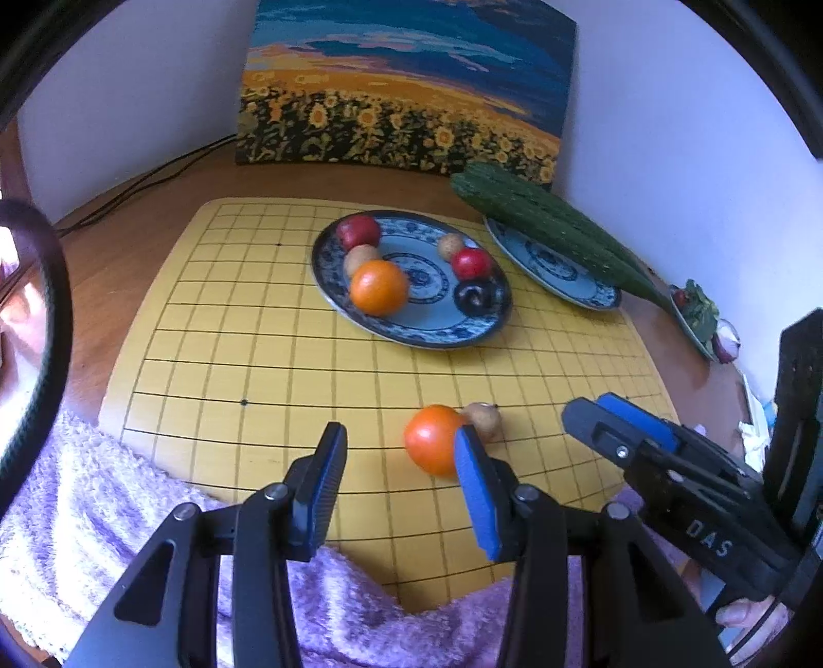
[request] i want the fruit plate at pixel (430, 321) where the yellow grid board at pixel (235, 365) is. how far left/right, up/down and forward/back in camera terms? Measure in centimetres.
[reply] Left 11.0 cm, down 2.7 cm, back 4.7 cm
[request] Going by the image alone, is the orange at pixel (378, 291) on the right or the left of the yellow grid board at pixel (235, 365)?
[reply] Right
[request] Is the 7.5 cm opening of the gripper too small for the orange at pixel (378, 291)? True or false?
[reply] False
